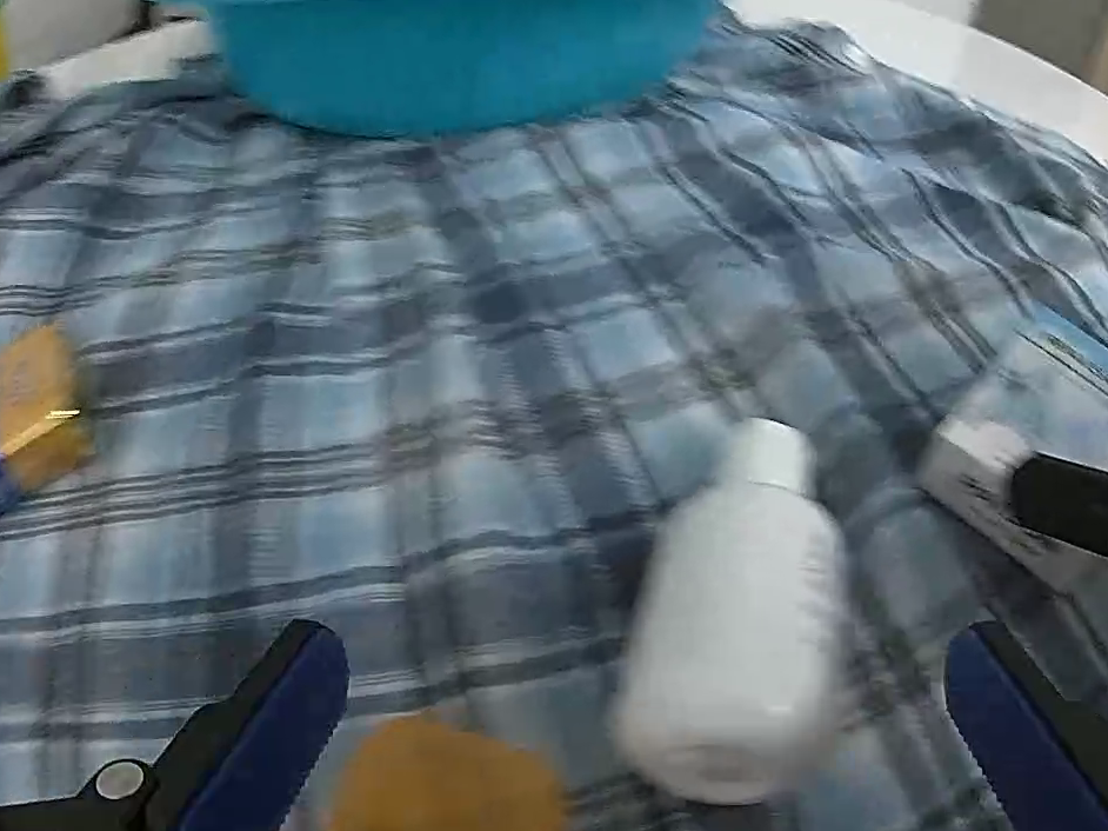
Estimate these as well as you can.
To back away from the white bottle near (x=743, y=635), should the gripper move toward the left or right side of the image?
left
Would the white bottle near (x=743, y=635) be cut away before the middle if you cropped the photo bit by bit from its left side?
no
